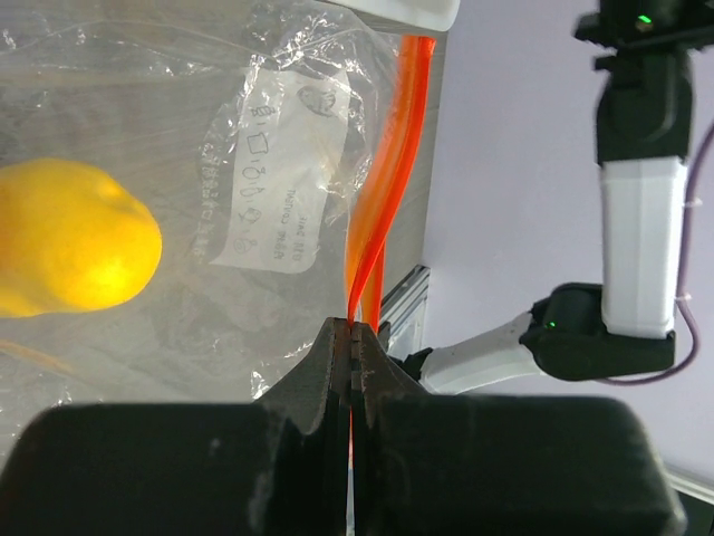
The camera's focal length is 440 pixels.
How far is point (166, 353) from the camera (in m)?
0.355
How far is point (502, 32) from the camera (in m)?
0.706
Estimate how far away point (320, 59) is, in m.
0.427
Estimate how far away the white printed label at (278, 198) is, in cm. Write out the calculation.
Real size ≈ 19.0 cm
Edge pixels: (264, 269), (303, 75)
Apparent size = √((303 − 264)² + (269 − 75)²) = 198 px
Distance from the camera = focal length × real size / apparent size = 440 × 19.0 / 198 = 42.2 cm
